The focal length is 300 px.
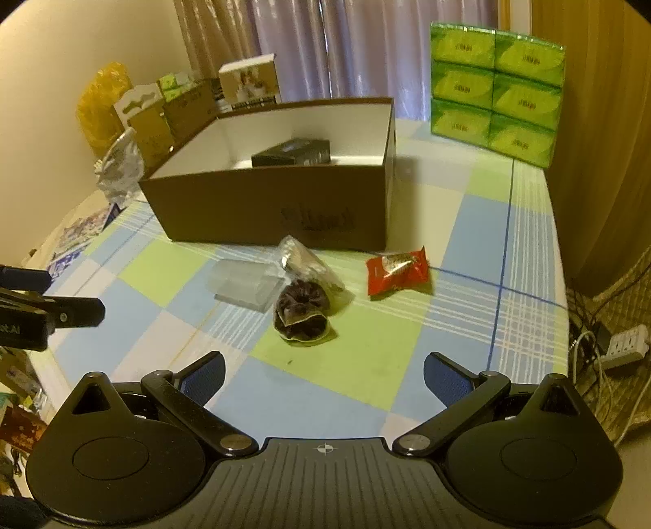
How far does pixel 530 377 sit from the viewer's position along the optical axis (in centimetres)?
23.1

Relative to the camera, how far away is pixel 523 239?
344mm

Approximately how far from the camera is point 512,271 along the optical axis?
0.32 meters

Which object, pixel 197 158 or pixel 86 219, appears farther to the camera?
pixel 86 219

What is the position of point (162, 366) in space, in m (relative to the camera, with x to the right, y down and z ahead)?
(-0.180, 0.094, 0.294)

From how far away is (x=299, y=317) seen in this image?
0.28 metres

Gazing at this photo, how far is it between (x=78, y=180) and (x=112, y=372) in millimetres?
1719

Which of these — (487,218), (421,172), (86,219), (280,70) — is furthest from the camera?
(280,70)

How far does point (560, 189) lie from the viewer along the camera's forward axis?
556mm

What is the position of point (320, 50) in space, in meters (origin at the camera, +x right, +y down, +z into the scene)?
(-0.020, -1.166, 1.215)

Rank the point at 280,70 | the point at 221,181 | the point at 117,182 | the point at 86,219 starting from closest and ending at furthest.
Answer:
the point at 221,181
the point at 86,219
the point at 117,182
the point at 280,70

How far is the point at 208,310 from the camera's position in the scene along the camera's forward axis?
341 millimetres

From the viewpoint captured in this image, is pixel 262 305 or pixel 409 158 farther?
pixel 409 158

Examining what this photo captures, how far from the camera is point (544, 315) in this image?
0.27 meters

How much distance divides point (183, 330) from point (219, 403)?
10.9 centimetres

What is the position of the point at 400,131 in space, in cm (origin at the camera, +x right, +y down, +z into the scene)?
(16.5, -32.6, 59.0)

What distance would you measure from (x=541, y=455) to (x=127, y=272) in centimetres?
51.9

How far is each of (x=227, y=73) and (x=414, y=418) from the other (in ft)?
2.43

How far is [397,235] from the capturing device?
38.0 cm

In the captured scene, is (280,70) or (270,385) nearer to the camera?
(270,385)

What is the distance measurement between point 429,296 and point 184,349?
274mm

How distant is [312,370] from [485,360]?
0.543 ft

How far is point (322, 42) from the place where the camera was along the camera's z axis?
1186 millimetres
